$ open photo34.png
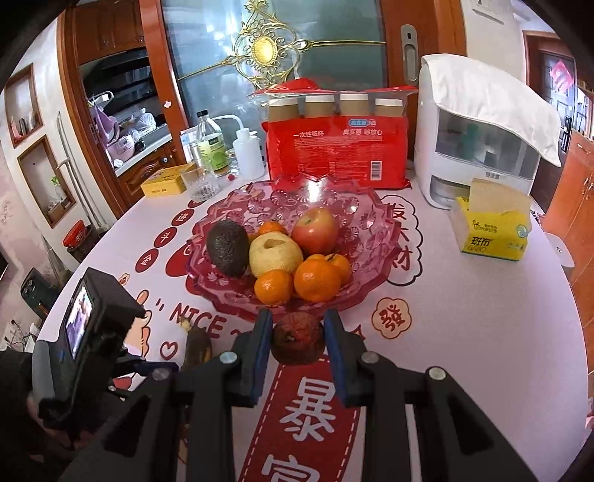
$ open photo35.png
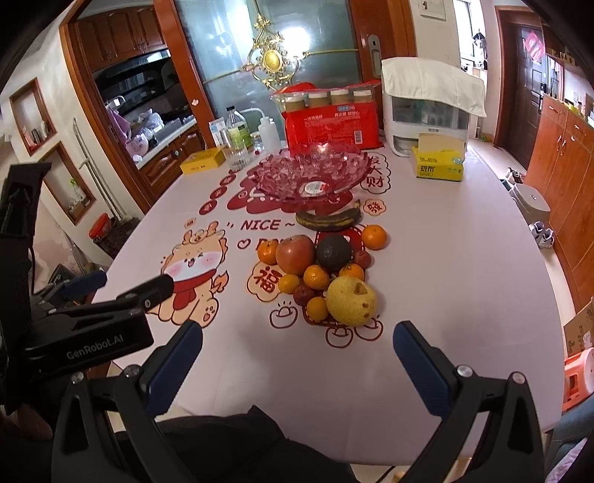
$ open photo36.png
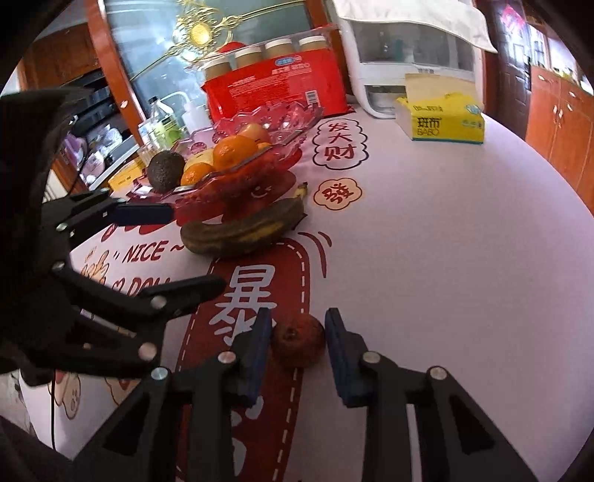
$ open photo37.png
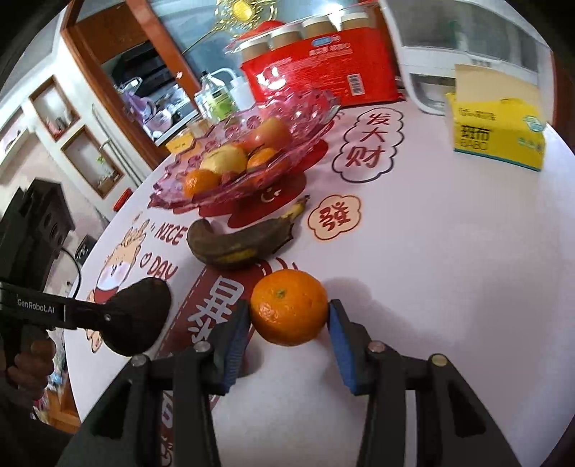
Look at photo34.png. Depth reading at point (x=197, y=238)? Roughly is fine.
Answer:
Estimated at 0.29 m.
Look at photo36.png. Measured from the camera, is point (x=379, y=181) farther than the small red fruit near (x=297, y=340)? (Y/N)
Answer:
Y.
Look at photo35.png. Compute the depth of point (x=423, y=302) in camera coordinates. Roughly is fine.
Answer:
I'd say 0.31 m.
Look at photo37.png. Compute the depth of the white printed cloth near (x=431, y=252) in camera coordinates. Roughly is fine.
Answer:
About 0.14 m.
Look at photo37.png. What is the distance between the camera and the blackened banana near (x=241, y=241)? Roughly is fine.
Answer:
Estimated at 0.18 m.
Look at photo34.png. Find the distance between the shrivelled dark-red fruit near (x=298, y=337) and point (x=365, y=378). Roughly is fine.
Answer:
Just about 0.04 m.
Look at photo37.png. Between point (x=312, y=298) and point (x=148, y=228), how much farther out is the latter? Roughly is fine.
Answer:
Depth difference is 0.25 m.
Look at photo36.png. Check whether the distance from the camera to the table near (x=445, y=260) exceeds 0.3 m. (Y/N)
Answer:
N.
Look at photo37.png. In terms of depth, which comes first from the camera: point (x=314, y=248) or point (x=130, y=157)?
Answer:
Point (x=314, y=248), I think.
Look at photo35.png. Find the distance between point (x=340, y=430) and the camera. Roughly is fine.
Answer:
That's 0.22 m.
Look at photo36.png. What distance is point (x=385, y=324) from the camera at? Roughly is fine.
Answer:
Roughly 0.13 m from the viewpoint.
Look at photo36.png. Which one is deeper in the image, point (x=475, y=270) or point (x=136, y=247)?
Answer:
That would be point (x=136, y=247).
